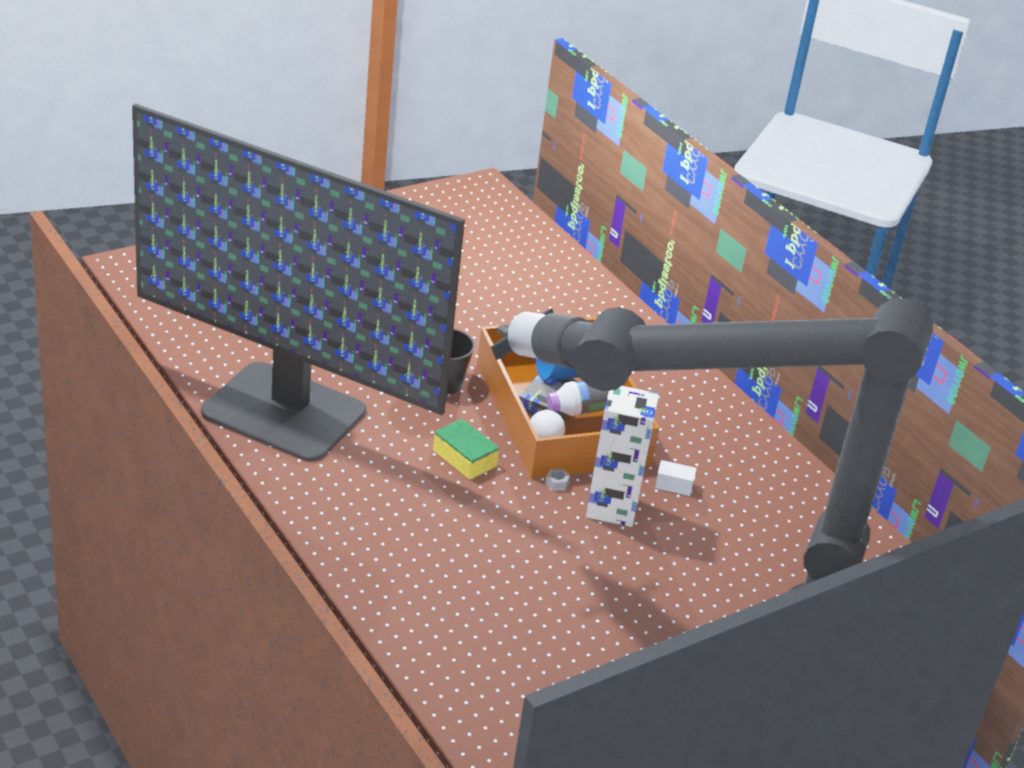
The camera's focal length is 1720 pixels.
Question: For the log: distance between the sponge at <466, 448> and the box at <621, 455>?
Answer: ~0.26 m

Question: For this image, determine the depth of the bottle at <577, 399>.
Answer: ~2.69 m

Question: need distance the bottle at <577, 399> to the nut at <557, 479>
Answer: ~0.14 m

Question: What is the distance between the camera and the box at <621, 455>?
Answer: ~2.49 m

